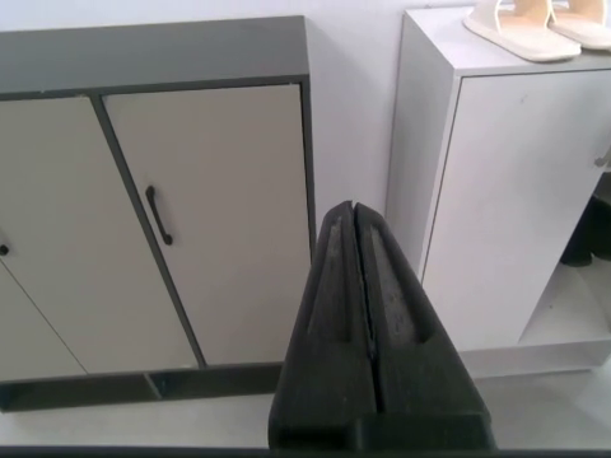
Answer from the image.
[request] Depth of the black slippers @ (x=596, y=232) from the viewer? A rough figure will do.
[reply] 0.66 m
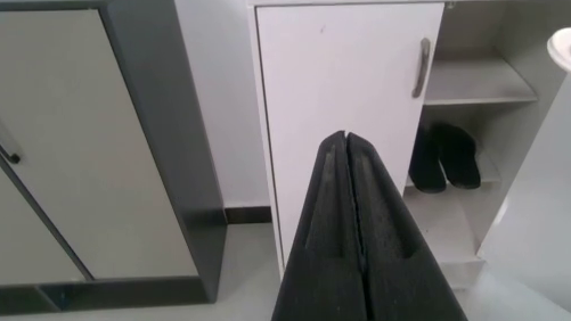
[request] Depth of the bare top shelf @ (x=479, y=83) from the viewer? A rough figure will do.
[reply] 0.54 m
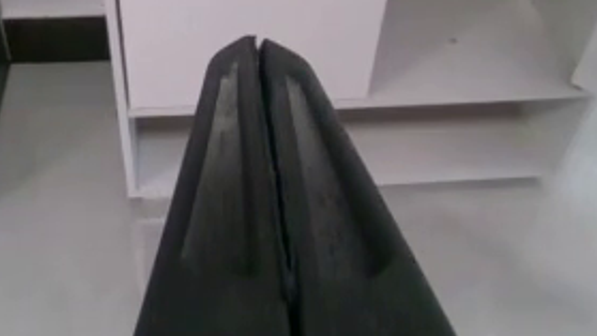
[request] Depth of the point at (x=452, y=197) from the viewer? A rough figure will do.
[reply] 0.68 m
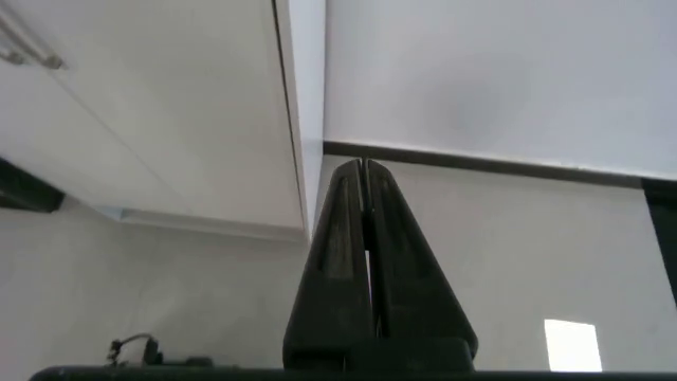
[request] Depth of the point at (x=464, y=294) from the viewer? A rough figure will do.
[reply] 0.91 m
